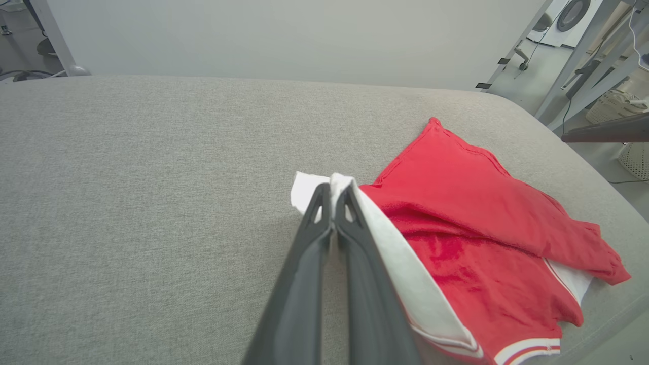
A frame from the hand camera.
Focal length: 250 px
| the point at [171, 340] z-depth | 17 cm |
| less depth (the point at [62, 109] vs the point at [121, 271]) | The point at [121, 271] |
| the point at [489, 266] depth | 25 cm |
